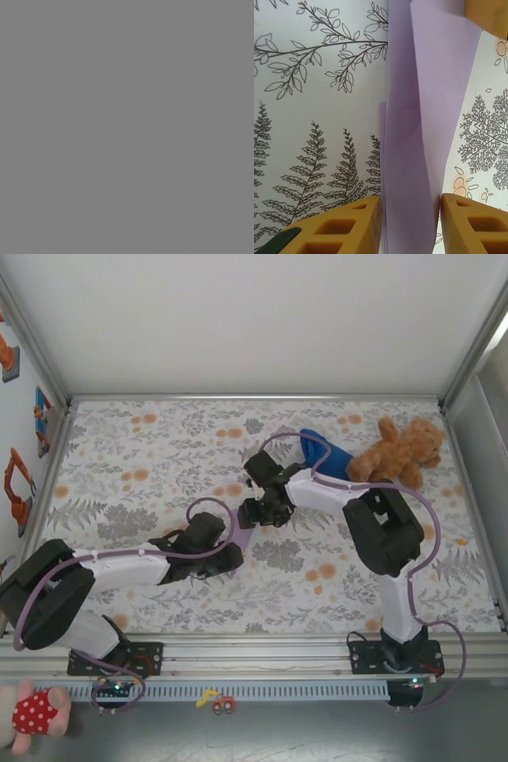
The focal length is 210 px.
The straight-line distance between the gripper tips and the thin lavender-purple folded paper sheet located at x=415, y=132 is thirty-three millimetres.
